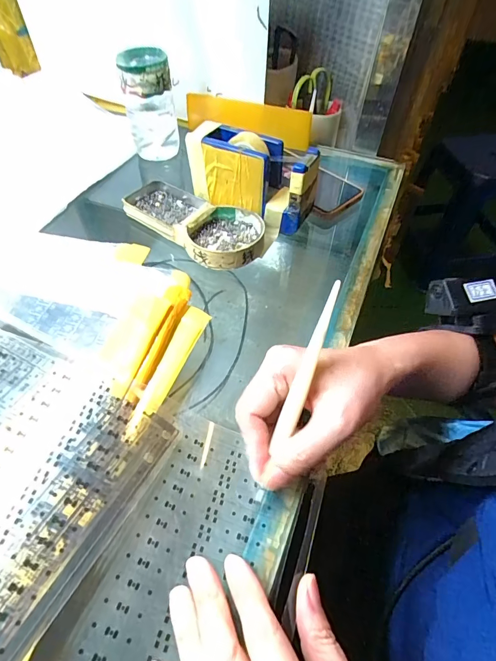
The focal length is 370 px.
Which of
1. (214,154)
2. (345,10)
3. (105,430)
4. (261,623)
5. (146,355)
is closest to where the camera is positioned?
(261,623)

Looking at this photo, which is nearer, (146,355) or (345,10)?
(146,355)

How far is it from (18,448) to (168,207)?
1.033 ft

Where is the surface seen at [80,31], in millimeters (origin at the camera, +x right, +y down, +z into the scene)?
(-271, -484, 600)

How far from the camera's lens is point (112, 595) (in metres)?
0.20

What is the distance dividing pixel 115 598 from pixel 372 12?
0.68 metres

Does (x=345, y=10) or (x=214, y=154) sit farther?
(x=345, y=10)

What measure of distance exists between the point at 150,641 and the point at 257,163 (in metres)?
0.38

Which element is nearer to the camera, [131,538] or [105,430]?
[131,538]

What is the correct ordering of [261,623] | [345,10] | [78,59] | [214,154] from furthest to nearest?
[78,59]
[345,10]
[214,154]
[261,623]

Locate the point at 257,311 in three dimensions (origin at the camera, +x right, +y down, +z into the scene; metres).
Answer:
(0.014, -0.030, 0.575)

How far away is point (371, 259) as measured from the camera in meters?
0.40

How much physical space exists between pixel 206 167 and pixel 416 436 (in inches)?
19.01

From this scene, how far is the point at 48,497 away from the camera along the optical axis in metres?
0.21

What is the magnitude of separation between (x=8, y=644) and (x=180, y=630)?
0.08m

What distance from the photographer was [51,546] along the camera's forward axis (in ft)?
0.66

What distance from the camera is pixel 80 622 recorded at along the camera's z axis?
190 millimetres

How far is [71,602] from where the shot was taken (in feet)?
0.63

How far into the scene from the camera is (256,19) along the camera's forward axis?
1.511 ft

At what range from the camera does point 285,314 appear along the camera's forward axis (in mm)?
564

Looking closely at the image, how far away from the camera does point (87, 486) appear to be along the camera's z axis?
8.72 inches

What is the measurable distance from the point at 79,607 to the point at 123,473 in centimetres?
6.7

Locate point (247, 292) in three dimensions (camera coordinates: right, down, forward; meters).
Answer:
(-0.001, -0.060, 0.587)
